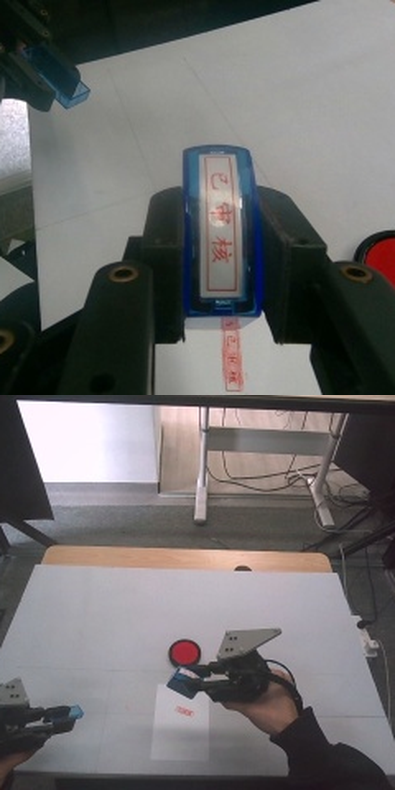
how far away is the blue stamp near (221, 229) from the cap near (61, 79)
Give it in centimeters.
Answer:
Roughly 23.2 centimeters.
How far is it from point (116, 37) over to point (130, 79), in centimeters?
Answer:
Roughly 79.7 centimeters.
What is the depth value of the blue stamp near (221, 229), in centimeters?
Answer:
Roughly 9.2 centimeters.
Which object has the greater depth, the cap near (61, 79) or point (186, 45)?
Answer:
Point (186, 45).
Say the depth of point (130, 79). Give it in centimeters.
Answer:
Roughly 42.8 centimeters.
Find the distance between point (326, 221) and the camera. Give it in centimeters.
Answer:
Roughly 27.7 centimeters.
